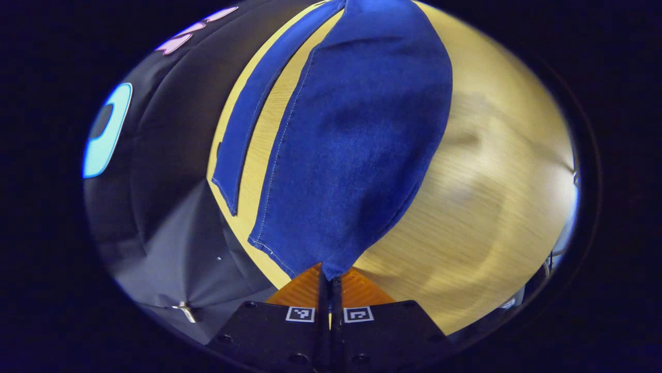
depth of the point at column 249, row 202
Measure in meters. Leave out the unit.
0.251
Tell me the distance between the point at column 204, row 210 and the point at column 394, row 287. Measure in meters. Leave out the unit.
0.716
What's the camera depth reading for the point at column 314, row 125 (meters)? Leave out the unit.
0.157
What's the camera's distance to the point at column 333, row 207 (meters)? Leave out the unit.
0.140
